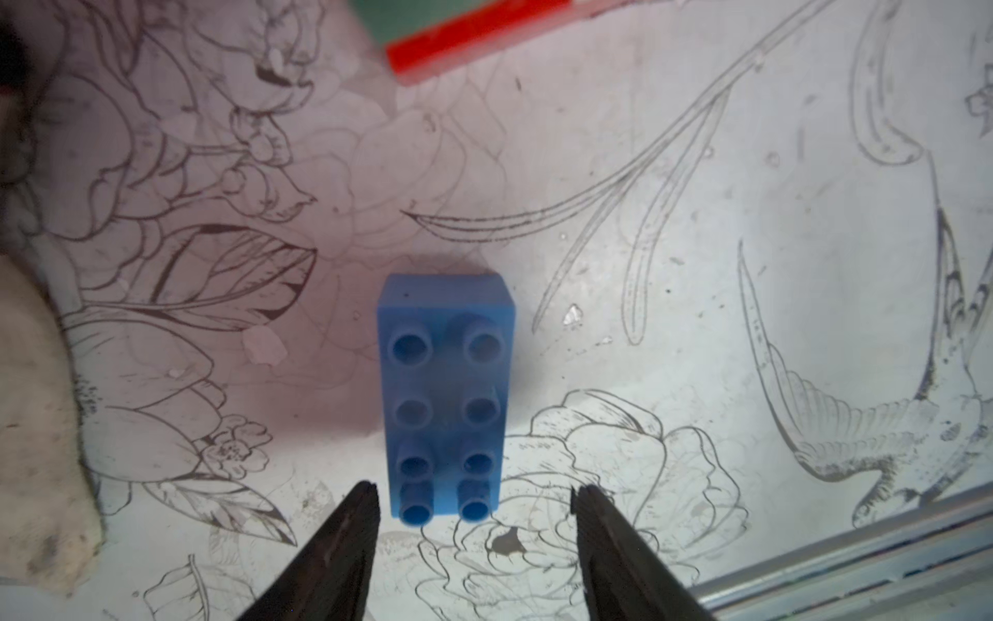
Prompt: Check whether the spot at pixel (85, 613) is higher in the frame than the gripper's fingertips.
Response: no

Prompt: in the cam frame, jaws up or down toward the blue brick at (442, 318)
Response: up

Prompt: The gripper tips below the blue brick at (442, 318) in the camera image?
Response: yes

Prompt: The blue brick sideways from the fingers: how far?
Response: 0.9 centimetres left

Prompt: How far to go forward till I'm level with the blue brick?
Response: 0.6 centimetres

